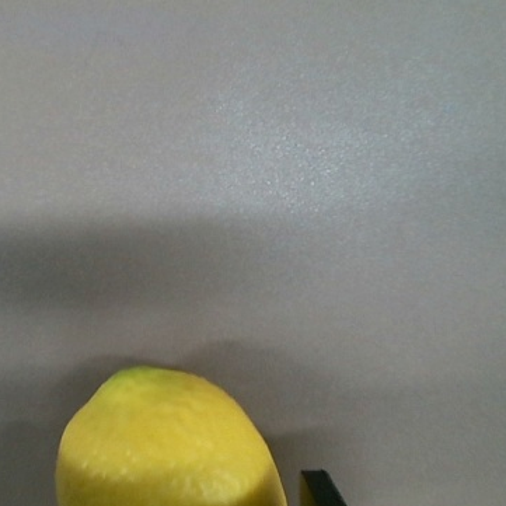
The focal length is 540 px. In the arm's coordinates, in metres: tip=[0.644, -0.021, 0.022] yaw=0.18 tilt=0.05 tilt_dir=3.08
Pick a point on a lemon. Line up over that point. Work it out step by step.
Lemon: pixel (175, 498)
Going straight down, the gripper lands at: (141, 479)
Error right in the image ≈ 0.012 m
Error up in the image ≈ 0.008 m, after correcting for the viewing angle (in raw pixels, the point is below the landing spot)
Image right, in the arm's axes = (cos(yaw), sin(yaw)) = (cos(0.18), sin(0.18)) = (0.984, 0.179)
Image up, in the arm's axes = (-sin(yaw), cos(yaw)) = (-0.179, 0.984)
Move = error right · image right + error up · image up = 0.012 · (0.984, 0.179) + 0.008 · (-0.179, 0.984) = (0.010, 0.010) m
Goal = tip + move = (0.644, -0.021) + (0.010, 0.010) = (0.654, -0.011) m
Distance to move = √(0.010² + 0.010²) = 0.014 m
Lined up already (within 0.02 m)? 0.014 < 0.02, so yes
